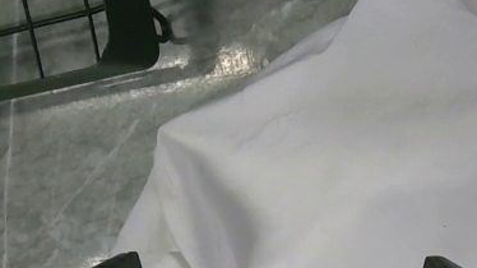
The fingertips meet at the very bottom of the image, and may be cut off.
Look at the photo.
Projected onto the approach axis, the distance from the fingertips to the white cloth @ <435, 124> comes to 9.6 cm.
Projected onto the approach axis, the distance from the fingertips to the black metal rail @ <138, 27> comes to 13.7 cm.
Measured sideways from the fingers, the position of the white cloth @ <435, 124> is 6.9 cm right.
